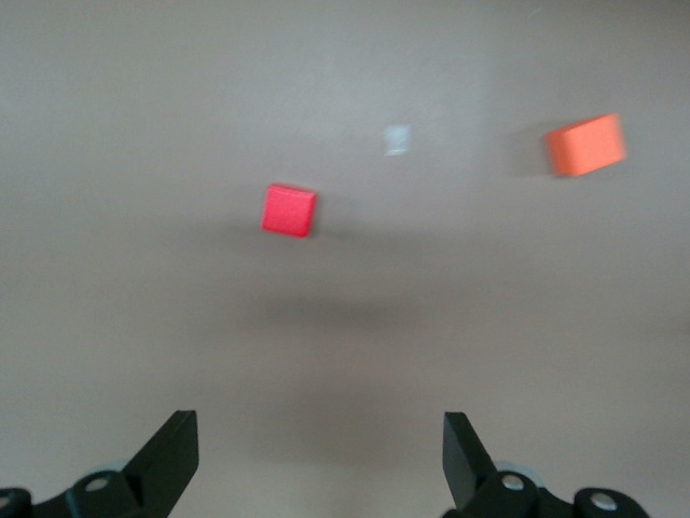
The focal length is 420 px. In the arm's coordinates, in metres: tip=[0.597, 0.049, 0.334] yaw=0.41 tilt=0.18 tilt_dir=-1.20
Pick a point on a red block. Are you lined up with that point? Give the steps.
Red block: at (288, 207)
Going straight down, the gripper lands at: (341, 239)
Error right in the picture ≈ -0.053 m
Error up in the picture ≈ 0.045 m
Picture right, in the arm's axes = (cos(yaw), sin(yaw)) = (cos(0.41), sin(0.41)) = (0.917, 0.399)
Picture up, in the arm's axes = (-sin(yaw), cos(yaw)) = (-0.399, 0.917)
Move = error right × picture right + error up × picture up = -0.053 × (0.917, 0.399) + 0.045 × (-0.399, 0.917) = (-0.067, 0.020) m
Goal = tip + move = (0.597, 0.049) + (-0.067, 0.020) = (0.530, 0.069) m
Length of the move = √((-0.067)² + 0.020²) = 0.070 m
Lined up (within 0.02 m)? 0.070 ≥ 0.02, so no
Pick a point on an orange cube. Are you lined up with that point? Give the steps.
Orange cube: at (585, 146)
Going straight down, the gripper lands at: (341, 239)
Error right in the picture ≈ 0.257 m
Error up in the picture ≈ 0.101 m
Picture right, in the arm's axes = (cos(yaw), sin(yaw)) = (cos(0.41), sin(0.41)) = (0.917, 0.399)
Picture up, in the arm's axes = (-sin(yaw), cos(yaw)) = (-0.399, 0.917)
Move = error right × picture right + error up × picture up = 0.257 × (0.917, 0.399) + 0.101 × (-0.399, 0.917) = (0.195, 0.195) m
Goal = tip + move = (0.597, 0.049) + (0.195, 0.195) = (0.792, 0.244) m
Length of the move = √(0.195² + 0.195²) = 0.276 m
Lined up (within 0.02 m)? 0.276 ≥ 0.02, so no
